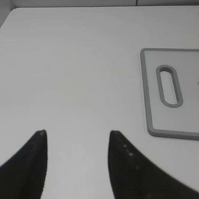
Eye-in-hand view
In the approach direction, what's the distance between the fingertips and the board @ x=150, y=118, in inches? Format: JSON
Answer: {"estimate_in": 9.3}
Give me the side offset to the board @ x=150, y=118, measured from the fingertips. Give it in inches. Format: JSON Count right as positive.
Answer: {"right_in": 5.2}
